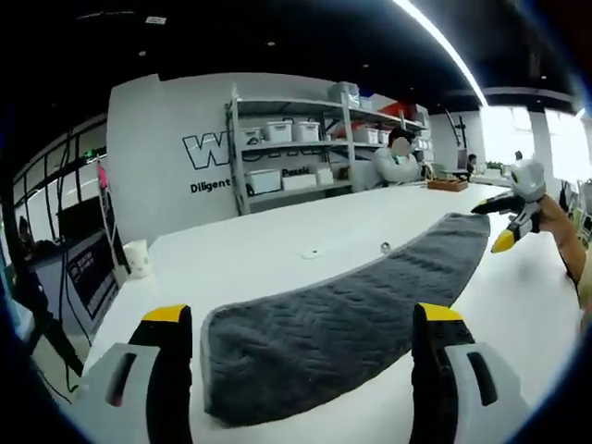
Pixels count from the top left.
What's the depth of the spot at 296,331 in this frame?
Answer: 0.20 meters
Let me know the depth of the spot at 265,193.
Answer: 2.24 meters
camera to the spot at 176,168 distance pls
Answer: 2.05 meters
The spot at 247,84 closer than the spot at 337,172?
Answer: yes
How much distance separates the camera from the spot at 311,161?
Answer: 2.99 meters
